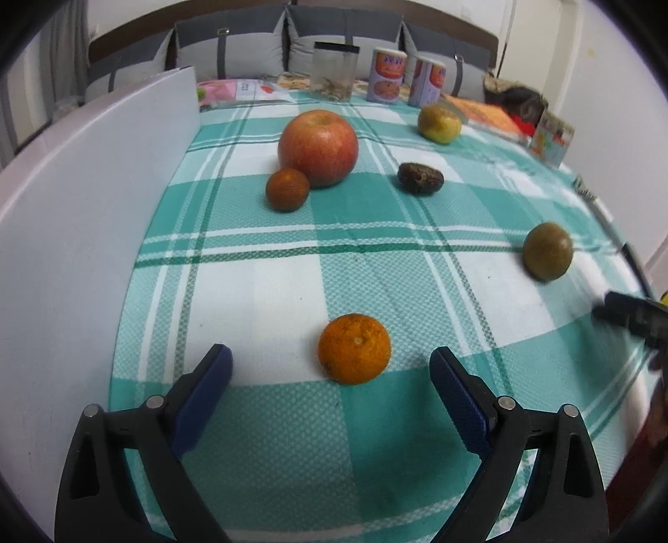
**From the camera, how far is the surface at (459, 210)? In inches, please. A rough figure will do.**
The surface at (459, 210) is at a depth of 8 in.

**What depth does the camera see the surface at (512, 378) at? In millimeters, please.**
The surface at (512, 378) is at a depth of 113 mm.

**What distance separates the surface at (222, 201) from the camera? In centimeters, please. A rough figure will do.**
Relative to the camera, the surface at (222, 201) sits at a depth of 18 cm.

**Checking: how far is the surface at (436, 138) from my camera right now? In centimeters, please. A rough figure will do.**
From the viewpoint of this photo, the surface at (436, 138) is 30 cm away.

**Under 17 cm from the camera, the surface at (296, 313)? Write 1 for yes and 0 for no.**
1

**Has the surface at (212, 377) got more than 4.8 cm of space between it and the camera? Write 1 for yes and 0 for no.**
1

